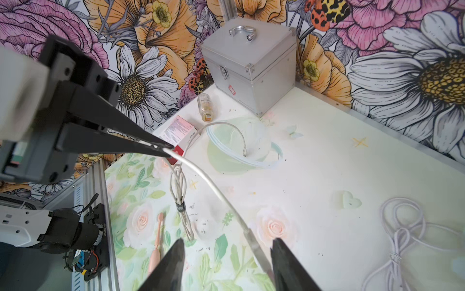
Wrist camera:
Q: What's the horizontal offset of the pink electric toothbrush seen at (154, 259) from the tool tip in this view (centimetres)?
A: 17.5 cm to the left
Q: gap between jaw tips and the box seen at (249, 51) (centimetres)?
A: around 43.3 cm
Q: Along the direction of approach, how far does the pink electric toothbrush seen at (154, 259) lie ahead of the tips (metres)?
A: around 0.172 m
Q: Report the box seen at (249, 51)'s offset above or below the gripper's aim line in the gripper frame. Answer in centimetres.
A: 11.7 cm up
